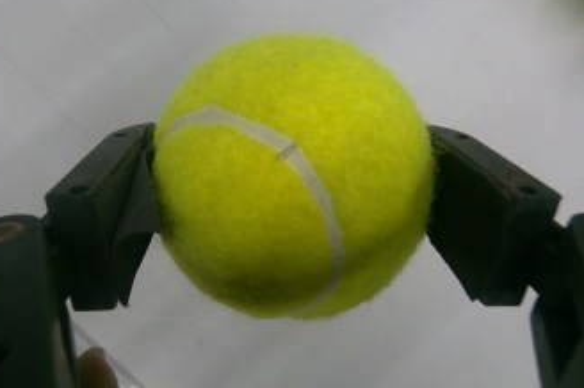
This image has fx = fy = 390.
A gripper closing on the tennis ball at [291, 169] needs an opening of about 5.3 centimetres.
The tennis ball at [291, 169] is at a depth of 6.0 centimetres.
